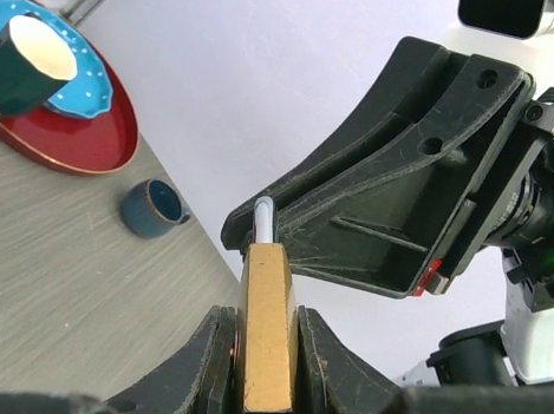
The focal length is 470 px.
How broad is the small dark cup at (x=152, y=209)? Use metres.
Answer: 0.095
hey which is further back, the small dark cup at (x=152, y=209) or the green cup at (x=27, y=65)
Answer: small dark cup
